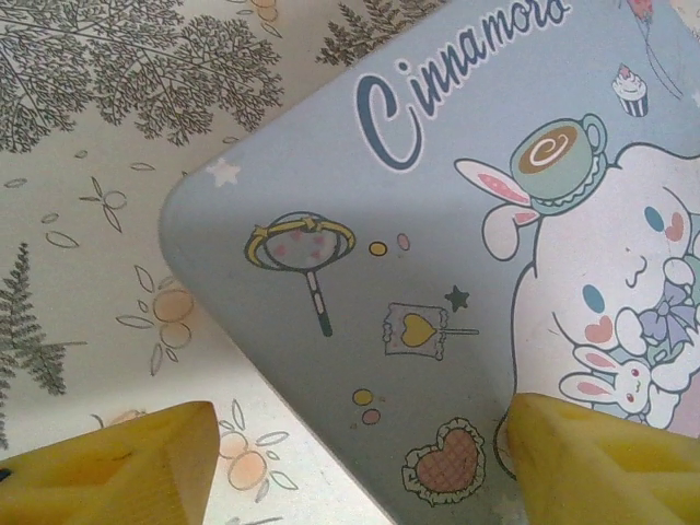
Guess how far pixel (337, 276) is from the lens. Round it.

About 9 centimetres

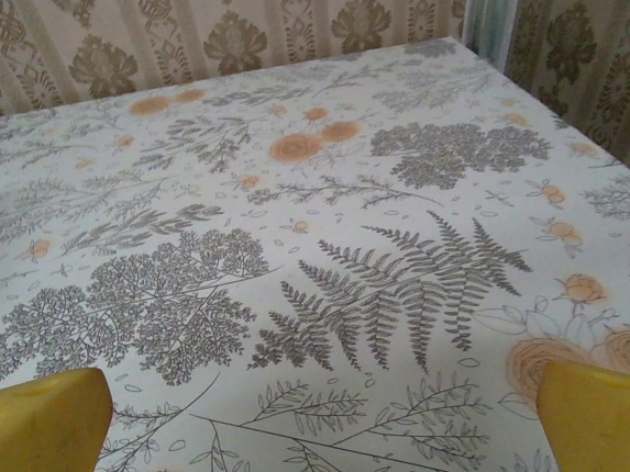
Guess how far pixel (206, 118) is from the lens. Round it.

About 40 centimetres

